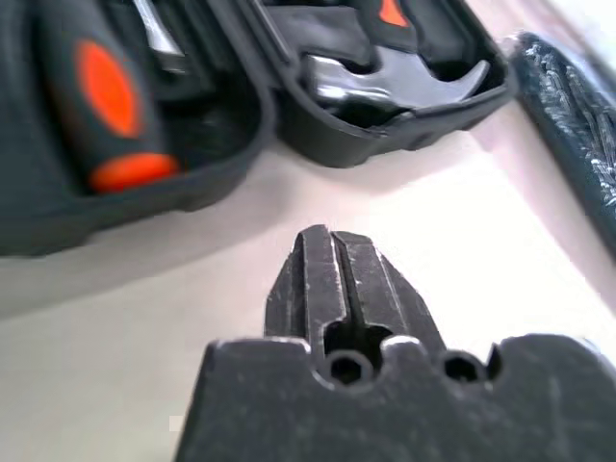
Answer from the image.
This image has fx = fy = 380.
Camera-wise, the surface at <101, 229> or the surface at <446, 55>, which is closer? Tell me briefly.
The surface at <101, 229> sits closer.

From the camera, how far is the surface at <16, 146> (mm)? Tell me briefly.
I'd say 99 mm.

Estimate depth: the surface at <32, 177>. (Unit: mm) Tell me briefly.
Looks like 97 mm.

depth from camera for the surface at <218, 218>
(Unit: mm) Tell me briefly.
Its depth is about 144 mm.

